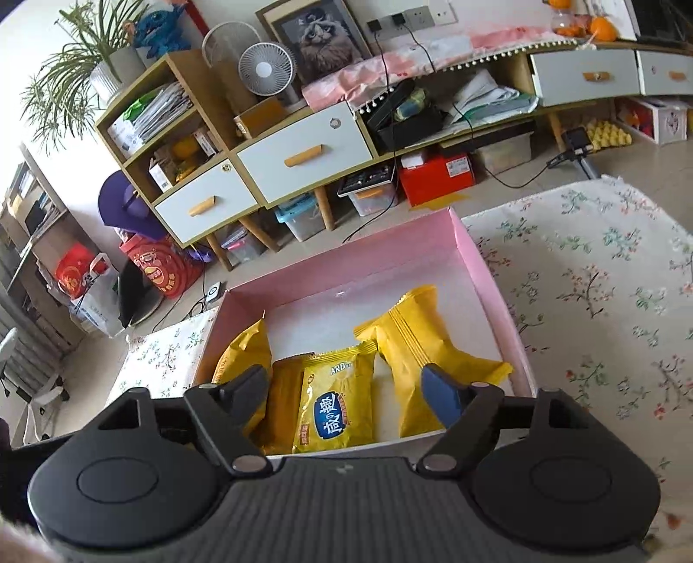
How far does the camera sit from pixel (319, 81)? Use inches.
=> approximately 32.5 in
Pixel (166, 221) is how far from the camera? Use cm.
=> approximately 104.7 cm
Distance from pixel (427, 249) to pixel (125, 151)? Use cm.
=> approximately 112.8 cm
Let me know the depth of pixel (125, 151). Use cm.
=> approximately 87.3 cm
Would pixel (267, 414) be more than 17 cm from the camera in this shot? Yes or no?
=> yes
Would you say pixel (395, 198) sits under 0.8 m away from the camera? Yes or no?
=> no
